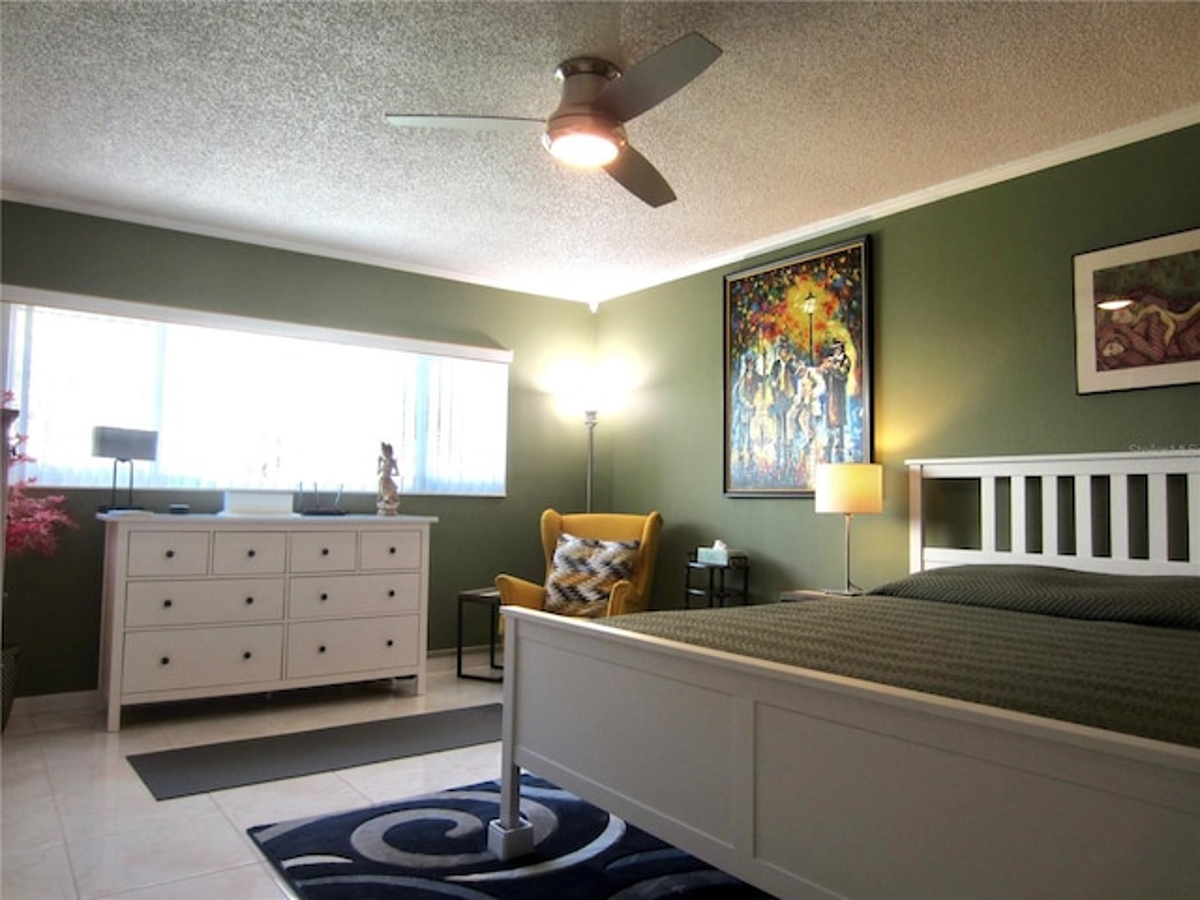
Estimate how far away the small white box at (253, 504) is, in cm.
416.0
